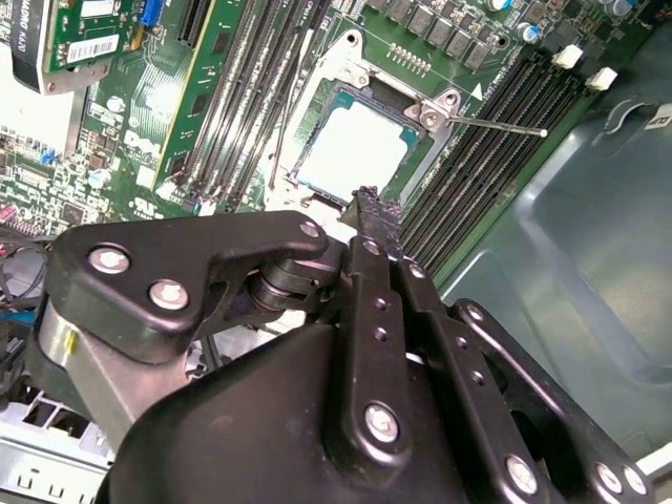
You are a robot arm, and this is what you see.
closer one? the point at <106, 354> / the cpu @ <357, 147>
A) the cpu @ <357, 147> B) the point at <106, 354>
B)

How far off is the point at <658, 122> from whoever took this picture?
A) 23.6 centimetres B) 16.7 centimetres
B)

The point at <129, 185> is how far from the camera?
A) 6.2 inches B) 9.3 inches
B)

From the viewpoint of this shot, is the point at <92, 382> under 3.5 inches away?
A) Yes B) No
A)

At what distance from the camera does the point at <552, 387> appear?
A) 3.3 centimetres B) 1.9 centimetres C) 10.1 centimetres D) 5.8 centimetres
C)

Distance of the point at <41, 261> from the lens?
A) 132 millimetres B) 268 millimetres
B)

